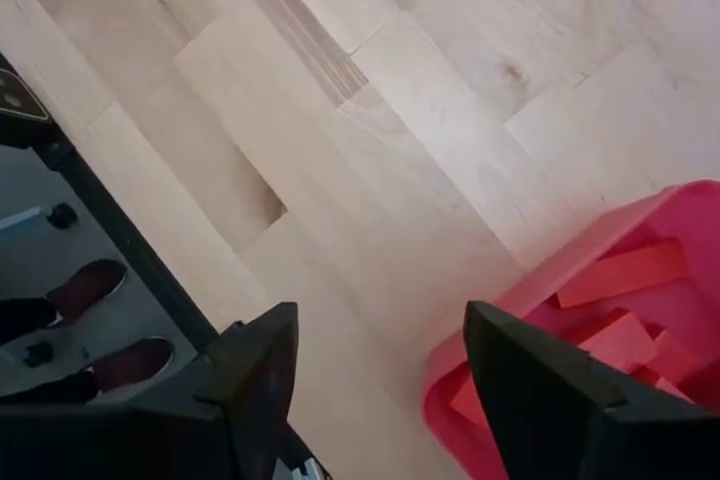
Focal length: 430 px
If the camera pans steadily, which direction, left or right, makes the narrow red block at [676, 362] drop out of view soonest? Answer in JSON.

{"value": "left"}

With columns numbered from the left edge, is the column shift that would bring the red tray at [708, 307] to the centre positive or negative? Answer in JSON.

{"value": "negative"}

